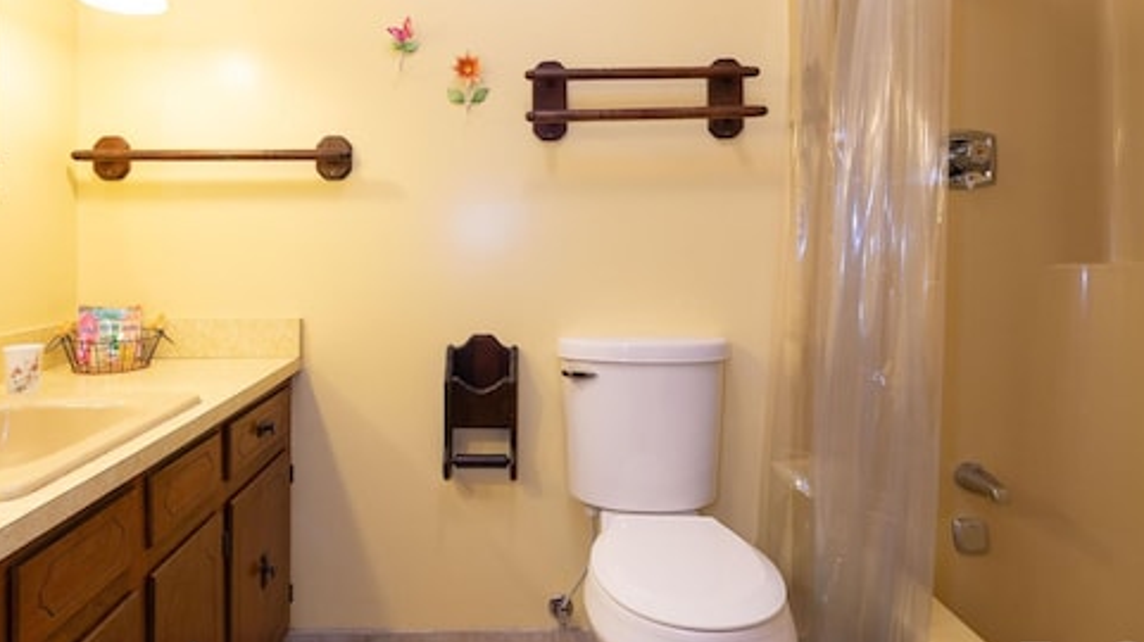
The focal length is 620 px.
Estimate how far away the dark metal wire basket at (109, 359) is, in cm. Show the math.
Endpoints: (48, 348), (159, 346)
True span ≈ 26.9 cm
Span in the image = √((159 - 48)² + (348 - 346)²) = 111 px
Depth = focal length × true span / span in the image = 620 × 26.9 / 111 = 150.3 cm
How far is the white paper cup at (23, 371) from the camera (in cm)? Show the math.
Endpoints: (23, 343), (23, 393)
True span ≈ 10.0 cm
Span in the image = 393 - 343 = 50 px
Depth = focal length × true span / span in the image = 620 × 10.0 / 50 = 124.0 cm
